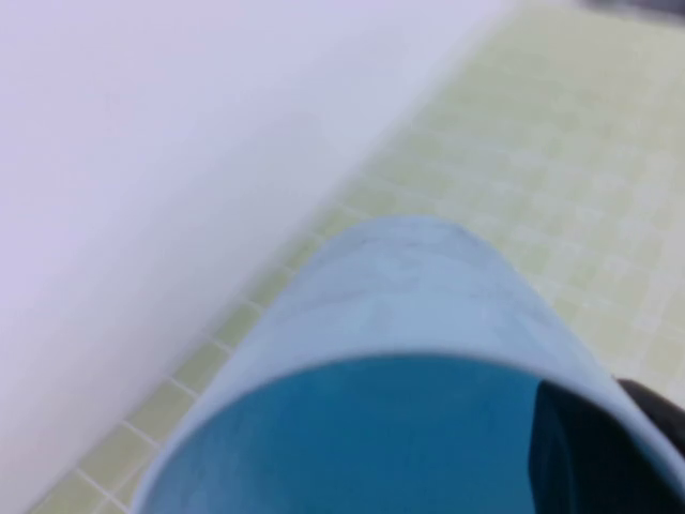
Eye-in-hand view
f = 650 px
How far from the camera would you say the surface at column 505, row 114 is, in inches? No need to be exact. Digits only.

30

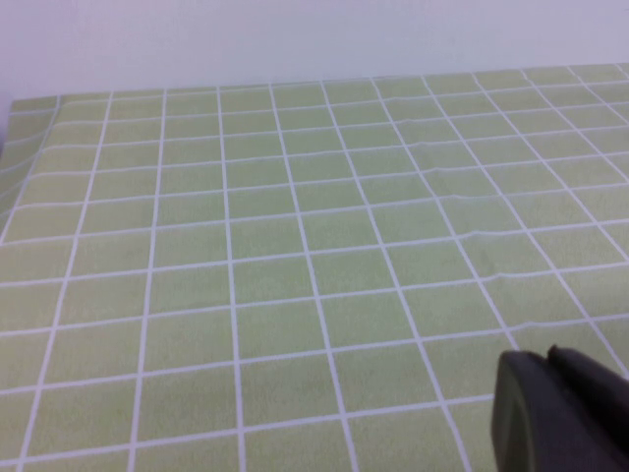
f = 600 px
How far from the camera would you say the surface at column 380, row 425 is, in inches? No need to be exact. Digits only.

10

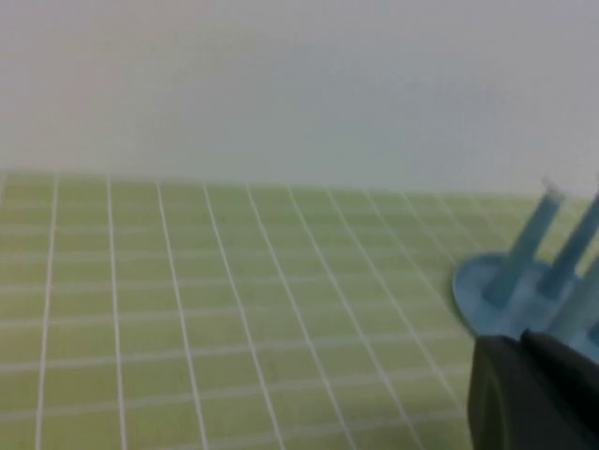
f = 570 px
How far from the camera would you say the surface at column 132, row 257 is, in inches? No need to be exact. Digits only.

19

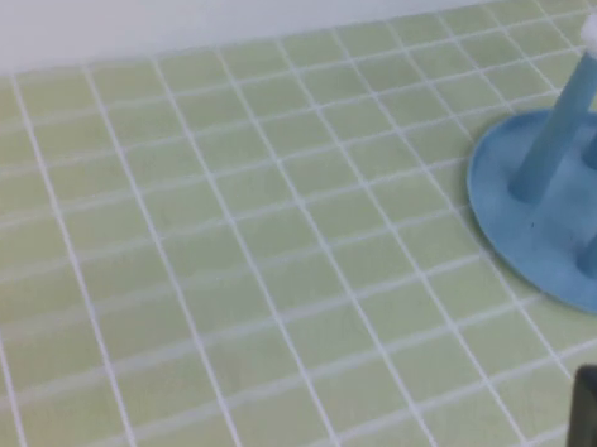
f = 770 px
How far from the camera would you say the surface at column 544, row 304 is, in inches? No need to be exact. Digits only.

18

